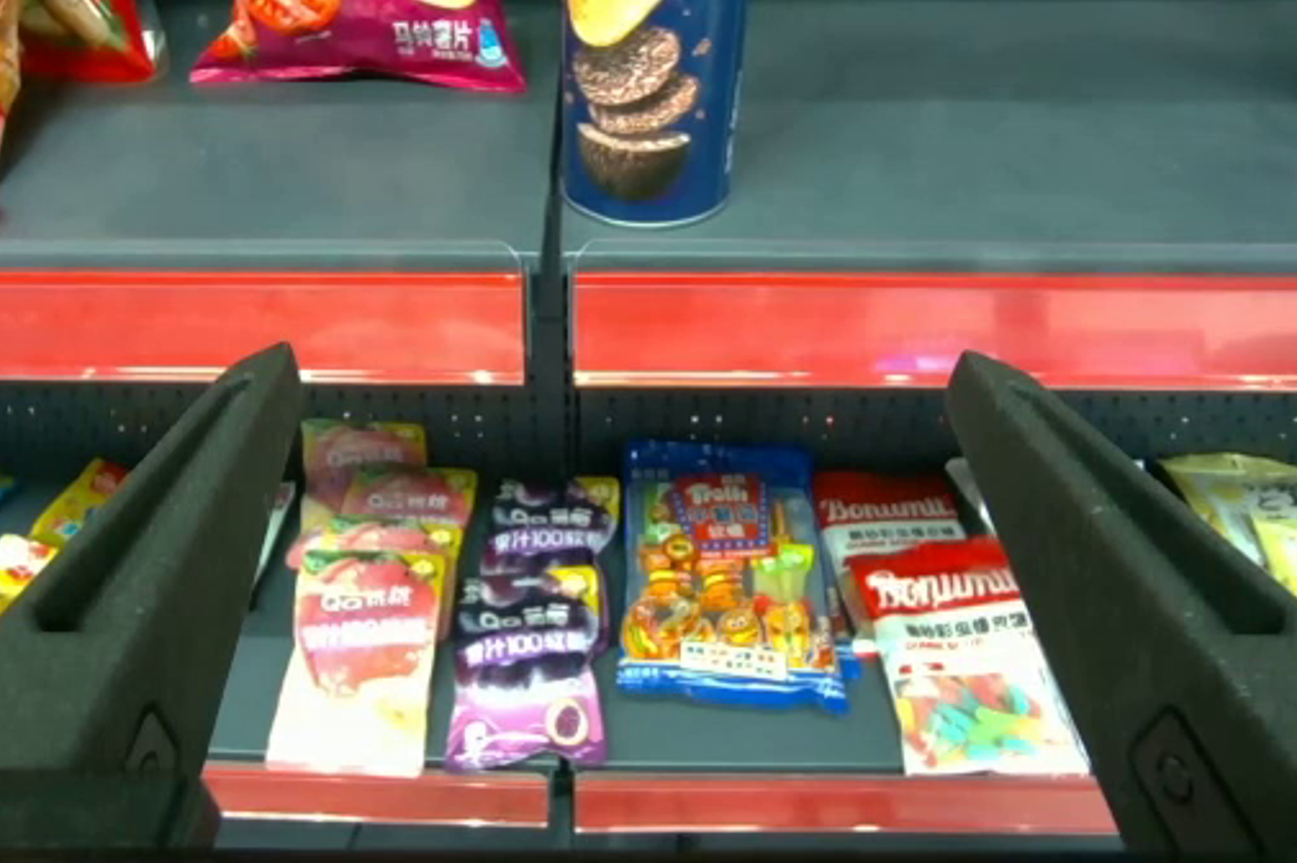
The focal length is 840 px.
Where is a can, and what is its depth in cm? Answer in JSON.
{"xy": [656, 1], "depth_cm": 26.6}
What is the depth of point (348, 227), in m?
0.319
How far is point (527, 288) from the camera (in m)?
0.301
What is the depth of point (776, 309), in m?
0.297
